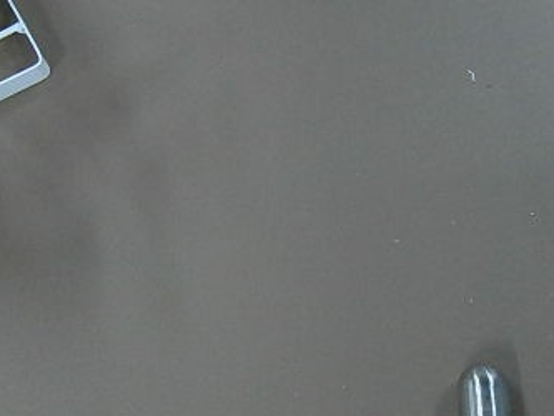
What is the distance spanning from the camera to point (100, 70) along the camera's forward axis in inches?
16.75

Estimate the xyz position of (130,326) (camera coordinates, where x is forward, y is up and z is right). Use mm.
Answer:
(387, -59, -72)

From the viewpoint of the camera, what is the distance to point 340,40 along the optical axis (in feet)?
1.407

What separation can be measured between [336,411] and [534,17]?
245 mm

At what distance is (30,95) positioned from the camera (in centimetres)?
42.2

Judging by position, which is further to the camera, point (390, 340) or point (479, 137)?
point (479, 137)

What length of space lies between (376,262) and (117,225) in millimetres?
133

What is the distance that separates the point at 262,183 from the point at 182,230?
0.156ft

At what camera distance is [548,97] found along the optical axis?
41.8 cm

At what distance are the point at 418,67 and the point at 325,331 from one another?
6.08 inches

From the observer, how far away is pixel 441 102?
1.371ft

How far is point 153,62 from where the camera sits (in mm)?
427

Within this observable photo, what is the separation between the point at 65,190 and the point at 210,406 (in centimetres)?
13.3

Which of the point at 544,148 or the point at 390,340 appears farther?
the point at 544,148

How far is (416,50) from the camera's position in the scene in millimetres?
427

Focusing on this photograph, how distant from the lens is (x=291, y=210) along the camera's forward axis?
40.2 cm

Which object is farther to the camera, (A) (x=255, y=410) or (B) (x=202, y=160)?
(B) (x=202, y=160)

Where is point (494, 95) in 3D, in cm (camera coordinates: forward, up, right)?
(41.9, 6.2, 11.9)

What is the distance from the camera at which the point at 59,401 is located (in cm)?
37.7

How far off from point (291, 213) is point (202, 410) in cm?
10.8

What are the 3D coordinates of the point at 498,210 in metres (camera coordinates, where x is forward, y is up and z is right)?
(0.400, -0.001, 0.117)
